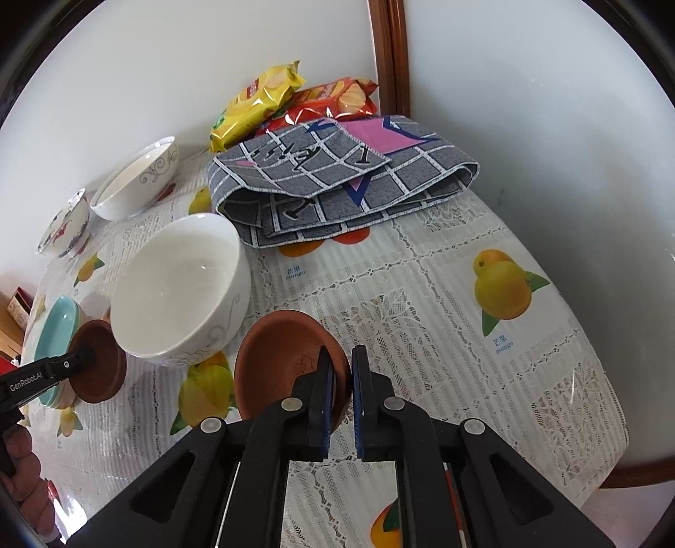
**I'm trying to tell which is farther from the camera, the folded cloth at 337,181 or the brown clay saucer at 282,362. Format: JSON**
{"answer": "folded cloth"}

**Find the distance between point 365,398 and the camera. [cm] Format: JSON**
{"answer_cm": 8.0}

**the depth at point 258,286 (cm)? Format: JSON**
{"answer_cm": 21.0}

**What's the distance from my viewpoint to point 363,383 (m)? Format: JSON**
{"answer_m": 0.087}

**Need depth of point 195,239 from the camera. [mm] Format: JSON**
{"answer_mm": 188}

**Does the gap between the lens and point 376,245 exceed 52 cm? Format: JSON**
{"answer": false}

